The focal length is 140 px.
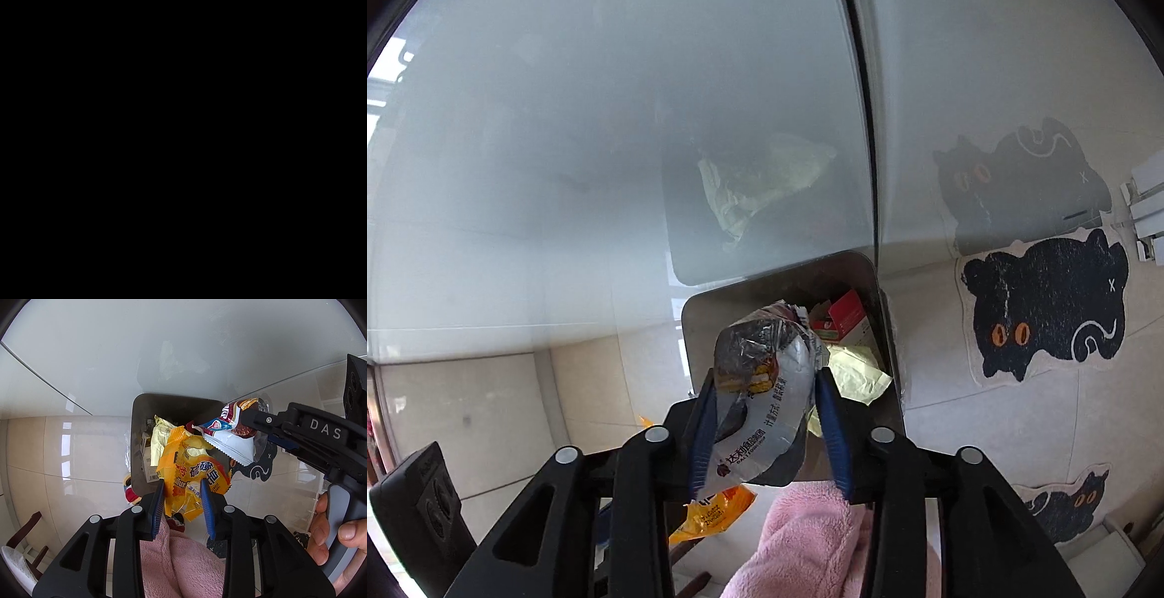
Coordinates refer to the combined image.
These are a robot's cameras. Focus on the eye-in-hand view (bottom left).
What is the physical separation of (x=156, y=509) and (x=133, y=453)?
0.595ft

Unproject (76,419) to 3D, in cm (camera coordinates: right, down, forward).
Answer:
(-47.4, -12.2, 48.9)

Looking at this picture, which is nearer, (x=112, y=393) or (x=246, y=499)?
(x=112, y=393)

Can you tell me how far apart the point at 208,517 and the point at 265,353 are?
0.536 feet

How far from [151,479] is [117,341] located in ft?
0.899

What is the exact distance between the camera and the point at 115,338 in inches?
3.88

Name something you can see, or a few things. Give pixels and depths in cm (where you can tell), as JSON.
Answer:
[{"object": "dark trash bin", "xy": [147, 407], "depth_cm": 27.0}, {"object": "orange wrapper", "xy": [195, 474]}]

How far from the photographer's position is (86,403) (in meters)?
0.305

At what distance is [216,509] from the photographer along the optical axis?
0.079 m

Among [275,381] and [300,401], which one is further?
[300,401]

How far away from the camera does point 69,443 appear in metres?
0.482

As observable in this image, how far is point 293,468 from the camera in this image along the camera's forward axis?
37.51 inches

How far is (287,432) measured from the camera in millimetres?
79

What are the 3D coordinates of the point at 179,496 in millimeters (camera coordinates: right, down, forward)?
(-3, 42, 116)

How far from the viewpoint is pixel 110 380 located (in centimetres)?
19.5

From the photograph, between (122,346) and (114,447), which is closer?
(122,346)

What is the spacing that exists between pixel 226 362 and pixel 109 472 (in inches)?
22.99

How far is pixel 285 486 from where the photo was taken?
91.3 cm
